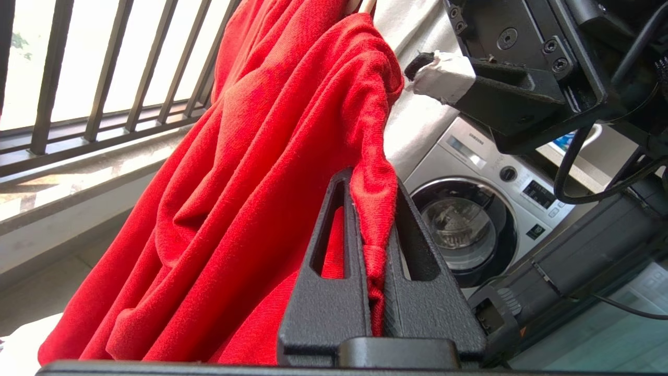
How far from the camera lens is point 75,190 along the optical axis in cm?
80.3

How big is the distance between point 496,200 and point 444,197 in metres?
0.202

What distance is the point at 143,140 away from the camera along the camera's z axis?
1.069 m

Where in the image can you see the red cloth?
[372, 209]

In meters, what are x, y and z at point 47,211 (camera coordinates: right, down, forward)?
(-0.641, 0.042, 0.750)

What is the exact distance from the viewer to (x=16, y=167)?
717 mm

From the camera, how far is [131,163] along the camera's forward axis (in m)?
0.973

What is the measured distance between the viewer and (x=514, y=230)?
4.441ft

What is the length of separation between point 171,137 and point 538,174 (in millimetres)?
1339

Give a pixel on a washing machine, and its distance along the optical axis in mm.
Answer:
(469,219), 1495 mm

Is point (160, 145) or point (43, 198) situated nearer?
point (43, 198)

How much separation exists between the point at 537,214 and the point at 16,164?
1595 mm

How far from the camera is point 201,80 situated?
3.906 feet

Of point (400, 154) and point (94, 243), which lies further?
point (94, 243)

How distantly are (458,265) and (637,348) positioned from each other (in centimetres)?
63.2

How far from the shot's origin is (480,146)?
1.273 m

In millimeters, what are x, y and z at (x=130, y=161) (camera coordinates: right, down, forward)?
(-592, -92, 977)

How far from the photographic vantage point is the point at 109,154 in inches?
37.40

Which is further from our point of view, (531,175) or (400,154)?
(531,175)
